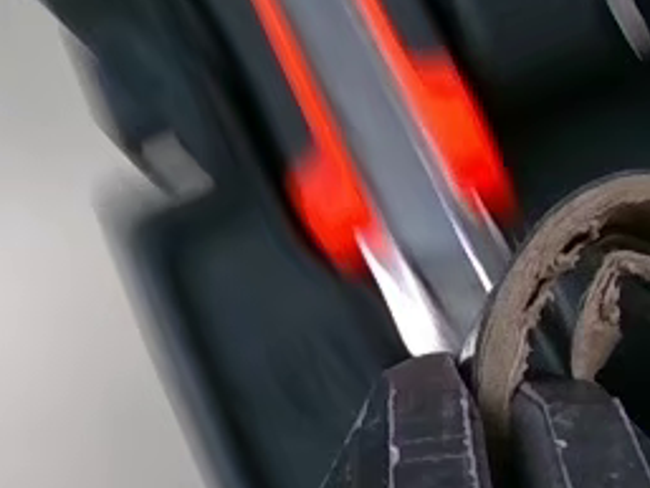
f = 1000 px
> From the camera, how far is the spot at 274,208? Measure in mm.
roughly 135 mm
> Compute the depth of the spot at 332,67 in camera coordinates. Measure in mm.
roughly 139 mm
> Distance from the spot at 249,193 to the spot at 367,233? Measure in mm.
roughly 17 mm
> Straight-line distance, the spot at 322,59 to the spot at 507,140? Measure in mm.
roughly 28 mm
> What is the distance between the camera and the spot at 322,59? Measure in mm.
roughly 140 mm
